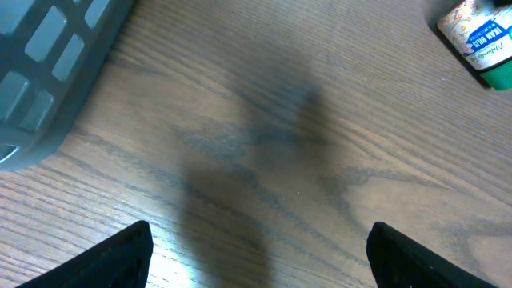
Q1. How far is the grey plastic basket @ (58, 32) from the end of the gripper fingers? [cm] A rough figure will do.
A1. 14 cm

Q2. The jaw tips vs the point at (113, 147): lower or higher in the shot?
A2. lower

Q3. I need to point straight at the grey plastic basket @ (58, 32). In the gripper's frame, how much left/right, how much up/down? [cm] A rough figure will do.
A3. left 10 cm, then up 7 cm

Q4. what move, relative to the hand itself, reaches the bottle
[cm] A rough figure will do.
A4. right 18 cm, then up 7 cm, then forward 17 cm

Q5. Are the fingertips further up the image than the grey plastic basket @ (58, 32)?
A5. no

